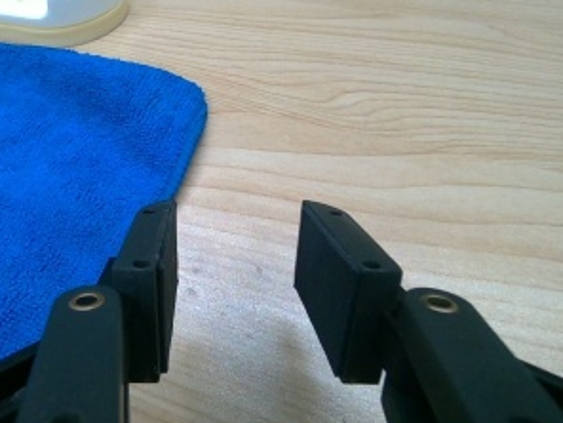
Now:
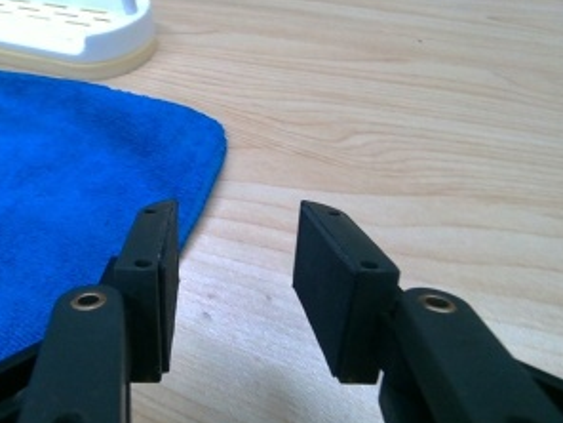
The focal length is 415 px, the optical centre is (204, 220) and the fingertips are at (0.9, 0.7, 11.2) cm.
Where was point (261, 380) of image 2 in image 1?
[254, 359]
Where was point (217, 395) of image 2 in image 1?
[206, 378]
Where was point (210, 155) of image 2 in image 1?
[189, 119]
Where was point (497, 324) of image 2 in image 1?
[506, 286]
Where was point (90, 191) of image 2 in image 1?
[59, 164]
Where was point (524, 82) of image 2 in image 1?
[519, 34]
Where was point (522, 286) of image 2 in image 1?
[530, 245]
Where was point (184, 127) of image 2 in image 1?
[159, 90]
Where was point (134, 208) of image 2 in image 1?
[108, 180]
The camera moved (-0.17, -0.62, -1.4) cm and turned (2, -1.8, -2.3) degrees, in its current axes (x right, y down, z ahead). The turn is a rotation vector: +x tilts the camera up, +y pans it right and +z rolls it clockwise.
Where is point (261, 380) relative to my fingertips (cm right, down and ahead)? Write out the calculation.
Same point in image 1: (254, 359)
Lens distortion: small
Without the rotation = (254, 359) rotated by (-2, 1.8, 2.3) degrees = (262, 378)
Disparity in y = 378 - 380 = -2 px, too small to triangulate
Depth by eye ≈ 12.9 cm
Right of the camera = (x - centre x) * depth / focal length = (261 - 204) * 12.9 / 415 = 1.8 cm
Down from the camera = (y - centre y) * depth / focal length = (380 - 220) * 12.9 / 415 = 5.0 cm
From the fingertips = (right, down, depth) - fingertips = (1.8, 5.0, 12.9) - (0.9, 0.7, 11.2) = (0.9, 4.3, 1.7) cm
Between the fingers? no
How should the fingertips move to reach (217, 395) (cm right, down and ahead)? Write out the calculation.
Same point in image 1: (206, 378)
Lens distortion: small
Without the rotation = (206, 378) rotated by (-2, 1.8, 2.3) degrees = (212, 395)
Disparity in x = 212 - 217 = -5 px, too small to triangulate
Depth by eye ≈ 12.7 cm
Right of the camera = (x - centre x) * depth / focal length = (217 - 204) * 12.7 / 415 = 0.4 cm
Down from the camera = (y - centre y) * depth / focal length = (395 - 220) * 12.7 / 415 = 5.4 cm
From the fingertips = (right, down, depth) - fingertips = (0.4, 5.4, 12.7) - (0.9, 0.7, 11.2) = (-0.5, 4.7, 1.5) cm
Between the fingers? no
